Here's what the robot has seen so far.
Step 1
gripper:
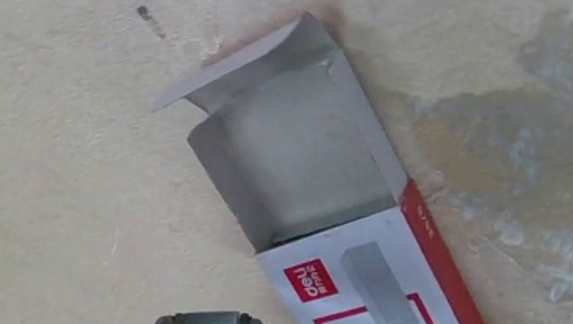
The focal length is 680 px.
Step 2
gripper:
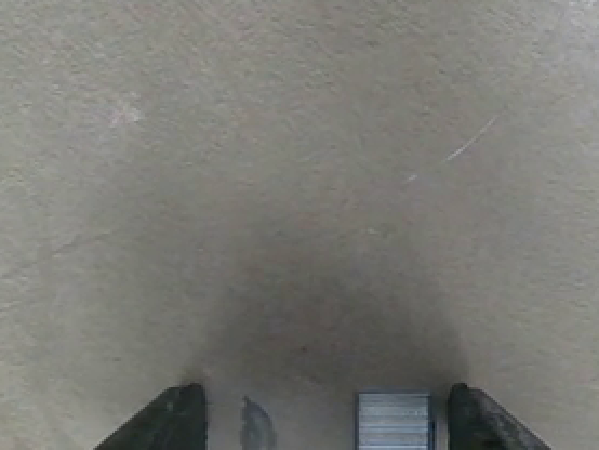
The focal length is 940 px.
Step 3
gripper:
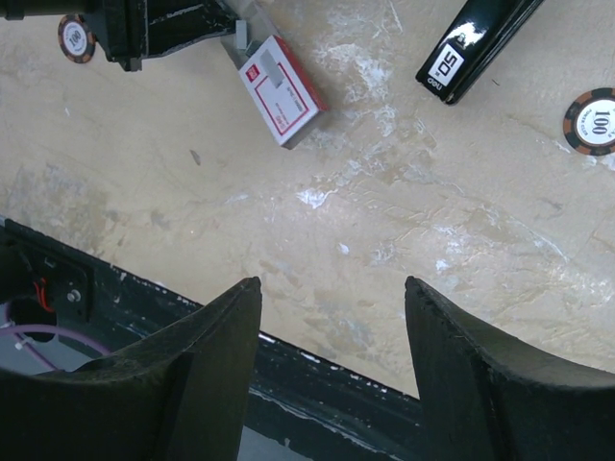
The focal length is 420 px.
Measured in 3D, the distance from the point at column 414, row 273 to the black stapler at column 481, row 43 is 6.5in.
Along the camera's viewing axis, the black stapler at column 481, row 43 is 8.6in out.
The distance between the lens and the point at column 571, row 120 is 9.6in.
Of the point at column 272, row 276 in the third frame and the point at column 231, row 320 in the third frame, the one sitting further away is the point at column 272, row 276 in the third frame.
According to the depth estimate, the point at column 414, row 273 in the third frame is 12.4in from the camera.
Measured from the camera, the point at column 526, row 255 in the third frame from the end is 6.1in away.
